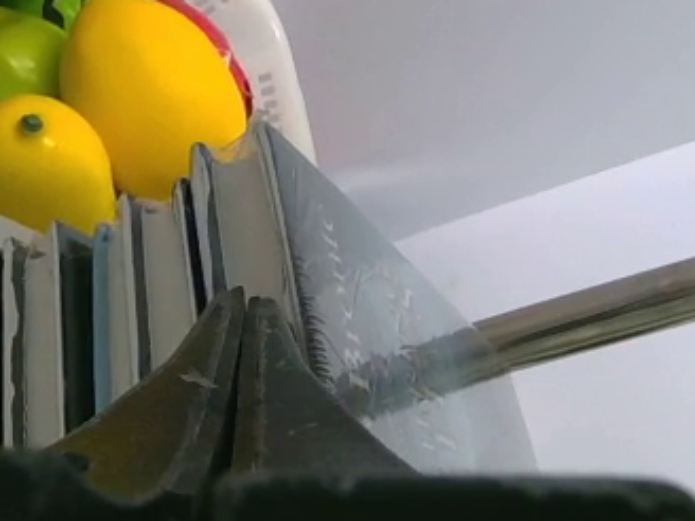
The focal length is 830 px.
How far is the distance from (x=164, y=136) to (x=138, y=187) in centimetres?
2.1

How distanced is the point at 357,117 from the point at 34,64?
1.231 ft

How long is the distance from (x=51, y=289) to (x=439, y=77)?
497 millimetres

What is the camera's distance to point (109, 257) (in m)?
0.18

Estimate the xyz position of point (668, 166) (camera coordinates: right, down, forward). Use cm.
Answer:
(29.6, -8.8, 78.8)

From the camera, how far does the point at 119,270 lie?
0.18 metres

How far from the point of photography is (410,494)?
34 mm

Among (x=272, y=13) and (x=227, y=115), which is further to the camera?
(x=272, y=13)

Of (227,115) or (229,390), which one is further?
(227,115)

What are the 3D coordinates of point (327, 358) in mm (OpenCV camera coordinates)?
(-4, 18, 159)

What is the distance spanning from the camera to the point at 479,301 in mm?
819

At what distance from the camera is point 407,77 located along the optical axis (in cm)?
62.8

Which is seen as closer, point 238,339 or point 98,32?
point 238,339

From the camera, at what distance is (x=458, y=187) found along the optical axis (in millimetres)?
798

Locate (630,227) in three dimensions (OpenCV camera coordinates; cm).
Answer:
(26.0, -3.1, 78.7)

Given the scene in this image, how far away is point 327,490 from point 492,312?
2.601 ft

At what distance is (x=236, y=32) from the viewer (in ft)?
1.72

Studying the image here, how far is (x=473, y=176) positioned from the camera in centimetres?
78.6

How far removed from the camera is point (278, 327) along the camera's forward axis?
12.6cm

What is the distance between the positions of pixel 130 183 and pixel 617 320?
20.8 cm

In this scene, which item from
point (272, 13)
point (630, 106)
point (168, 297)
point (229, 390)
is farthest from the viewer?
point (630, 106)

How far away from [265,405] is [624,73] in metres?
0.64

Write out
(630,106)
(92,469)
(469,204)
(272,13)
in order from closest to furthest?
1. (92,469)
2. (272,13)
3. (630,106)
4. (469,204)
